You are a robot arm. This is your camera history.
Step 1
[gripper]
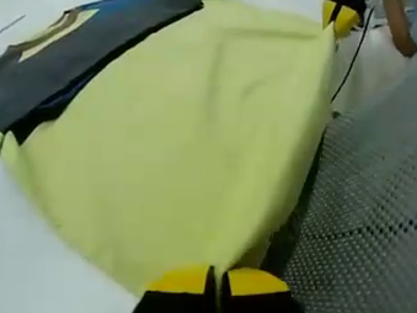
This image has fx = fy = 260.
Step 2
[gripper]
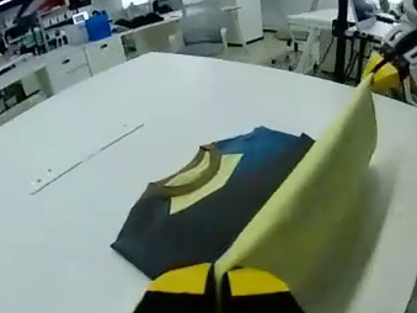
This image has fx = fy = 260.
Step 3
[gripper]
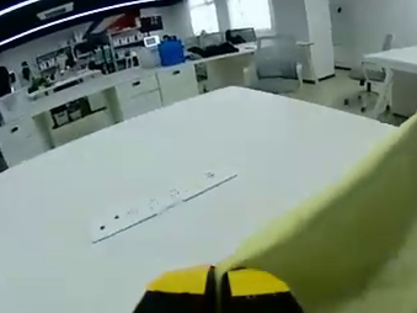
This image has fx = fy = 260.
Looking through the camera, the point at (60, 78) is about 4589 mm away.
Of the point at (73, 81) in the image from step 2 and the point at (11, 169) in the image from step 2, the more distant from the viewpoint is the point at (73, 81) in the image from step 2.
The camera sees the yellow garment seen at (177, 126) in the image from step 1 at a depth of 180 mm.
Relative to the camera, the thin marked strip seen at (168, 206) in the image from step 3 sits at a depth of 447 mm.
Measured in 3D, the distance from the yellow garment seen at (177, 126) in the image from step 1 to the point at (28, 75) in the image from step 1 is 189 mm.
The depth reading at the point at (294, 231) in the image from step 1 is 141 mm.
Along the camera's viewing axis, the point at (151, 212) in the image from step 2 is 349 mm out.
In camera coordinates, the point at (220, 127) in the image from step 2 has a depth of 517 mm.
